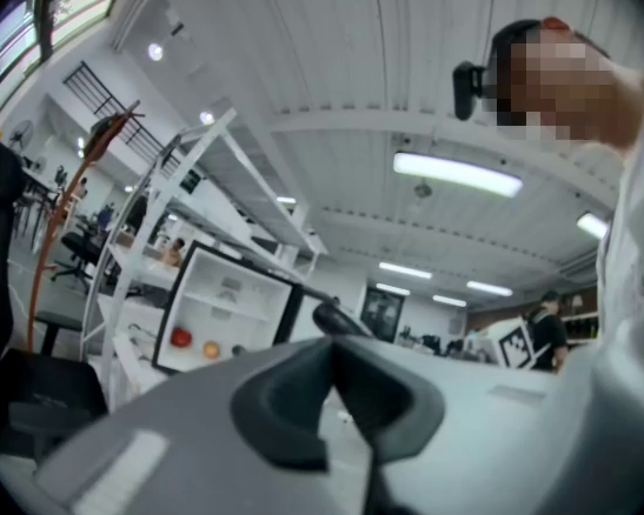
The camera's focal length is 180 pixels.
From where the camera sits, does the surface at [263, 259] lie nearer than the surface at [181, 314]? Answer yes or no.
no
I want to know how far the surface at [181, 314] is from the surface at [194, 329].
Somewhere around 0.09 m.
The surface at [477, 281] — depth?
I'd estimate 3.75 m.
For this image, determine the depth of the surface at [194, 329].
Roughly 0.66 m.
Tell me the distance from the viewpoint to the surface at [281, 100].
Approximately 1.44 m.
